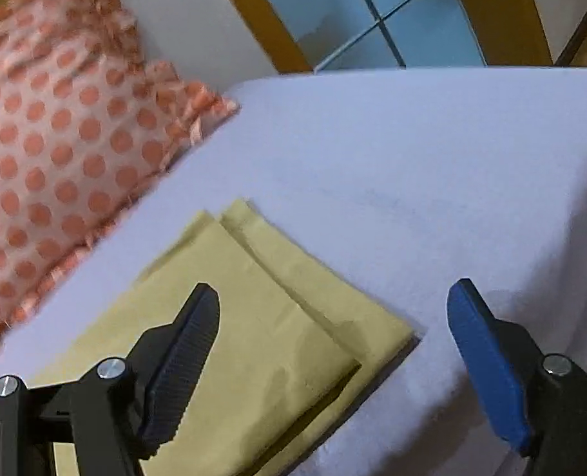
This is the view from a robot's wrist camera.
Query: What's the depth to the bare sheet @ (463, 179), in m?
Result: Its depth is about 0.163m.
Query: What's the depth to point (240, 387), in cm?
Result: It's roughly 15.2cm from the lens.
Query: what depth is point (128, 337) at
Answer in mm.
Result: The depth is 222mm.
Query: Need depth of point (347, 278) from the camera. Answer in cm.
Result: Its depth is about 16.5cm.
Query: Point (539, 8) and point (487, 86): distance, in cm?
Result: About 141.4cm apart.
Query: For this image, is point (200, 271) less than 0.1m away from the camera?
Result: no
